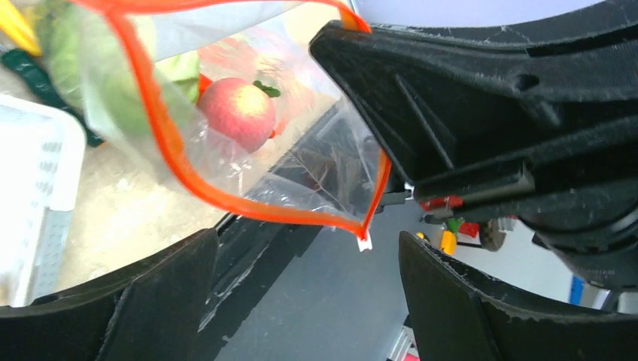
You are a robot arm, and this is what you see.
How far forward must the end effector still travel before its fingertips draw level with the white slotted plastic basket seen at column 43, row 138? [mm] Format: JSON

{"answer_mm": 111}

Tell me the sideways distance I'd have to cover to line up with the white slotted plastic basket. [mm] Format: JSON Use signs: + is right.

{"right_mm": -211}

